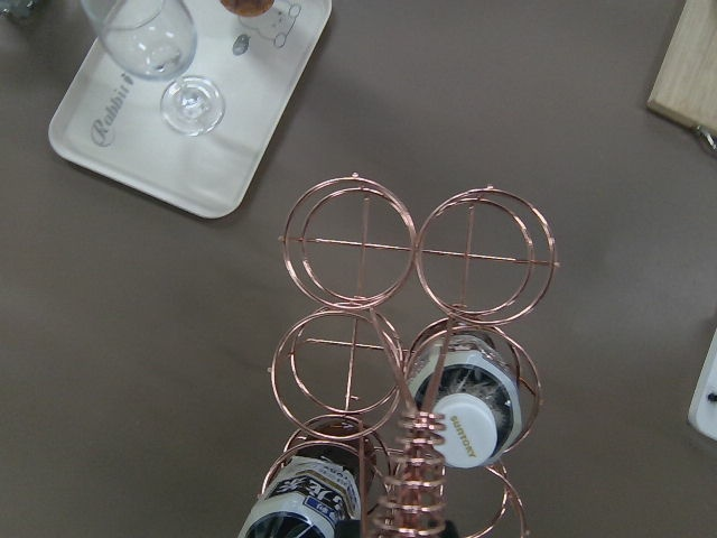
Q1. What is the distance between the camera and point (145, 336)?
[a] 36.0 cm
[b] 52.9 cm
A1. b

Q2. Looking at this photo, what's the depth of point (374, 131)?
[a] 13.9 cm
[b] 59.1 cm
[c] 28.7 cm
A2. b

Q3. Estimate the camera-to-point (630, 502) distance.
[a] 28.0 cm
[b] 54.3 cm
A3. b

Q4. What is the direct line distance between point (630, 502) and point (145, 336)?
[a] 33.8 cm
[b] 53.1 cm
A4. b

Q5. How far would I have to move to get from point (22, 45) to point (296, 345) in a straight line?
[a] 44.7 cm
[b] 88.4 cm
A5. a

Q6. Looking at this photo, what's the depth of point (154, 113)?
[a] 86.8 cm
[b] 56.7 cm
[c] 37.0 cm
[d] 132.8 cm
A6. b

